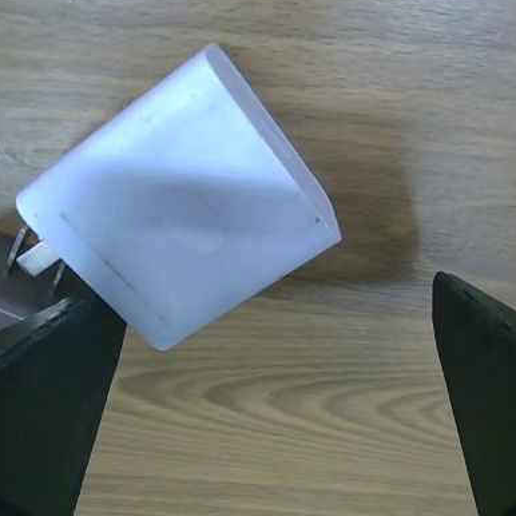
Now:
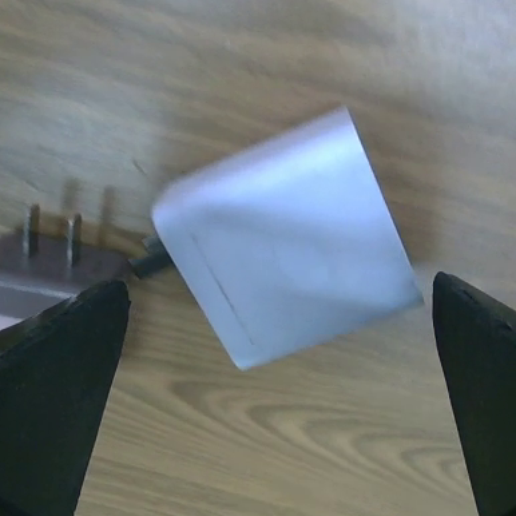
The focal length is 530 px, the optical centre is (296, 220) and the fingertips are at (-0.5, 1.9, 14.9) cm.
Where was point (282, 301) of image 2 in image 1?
[182, 268]
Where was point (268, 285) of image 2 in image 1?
[160, 254]
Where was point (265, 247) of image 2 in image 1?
[143, 213]
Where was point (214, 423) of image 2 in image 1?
[176, 413]
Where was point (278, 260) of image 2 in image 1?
[162, 223]
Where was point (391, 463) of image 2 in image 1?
[370, 419]
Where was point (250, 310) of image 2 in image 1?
[150, 285]
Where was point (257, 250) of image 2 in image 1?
[136, 217]
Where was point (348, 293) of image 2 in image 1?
[253, 247]
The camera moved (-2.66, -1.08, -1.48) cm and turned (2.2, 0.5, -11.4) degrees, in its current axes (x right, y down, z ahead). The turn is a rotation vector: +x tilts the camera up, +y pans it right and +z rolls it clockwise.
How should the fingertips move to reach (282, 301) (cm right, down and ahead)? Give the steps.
Match in image 1: (182, 268)
Lens distortion: small
Corrected for the turn = (182, 268) rotated by (-2.2, -0.5, 11.4) degrees = (167, 264)
Parallax in x = 167 - 282 = -115 px
Pixels from centre = 167 - 296 = -129 px
Depth = (focal length * move right - pixels from centre * move ahead) / parallax = (530 * (-2.66) - (-129) * (-1.48)) / (-115) = (-1409.8 - 190.92) / (-115) = -1600.72 / (-115) = 13.9 cm
Right of the camera = (x - centre x) * depth / focal length = (282 - 296) * 13.9 / 530 = -0.4 cm
Down from the camera = (y - centre y) * depth / focal length = (301 - 220) * 13.9 / 530 = 2.1 cm
Offset = (right, down, depth) - fingertips = (-0.4, 2.1, 13.9) - (-0.5, 1.9, 14.9) = (0.1, 0.2, -1.0) cm
If I closed now, would that point be between the fingertips? yes
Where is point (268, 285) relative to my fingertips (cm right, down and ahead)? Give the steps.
Match in image 1: (160, 254)
Lens distortion: small
Corrected for the turn = (160, 254) rotated by (-2.2, -0.5, 11.4) degrees = (149, 246)
Parallax in x = 149 - 268 = -119 px
Pixels from centre = 149 - 296 = -147 px
Depth = (focal length * move right - pixels from centre * move ahead) / parallax = (530 * (-2.66) - (-147) * (-1.48)) / (-119) = (-1409.8 - 217.56) / (-119) = -1627.36 / (-119) = 13.7 cm
Right of the camera = (x - centre x) * depth / focal length = (268 - 296) * 13.7 / 530 = -0.7 cm
Down from the camera = (y - centre y) * depth / focal length = (285 - 220) * 13.7 / 530 = 1.7 cm
Offset = (right, down, depth) - fingertips = (-0.7, 1.7, 13.7) - (-0.5, 1.9, 14.9) = (-0.2, -0.2, -1.2) cm
If I closed now, would that point be between the fingertips? maybe
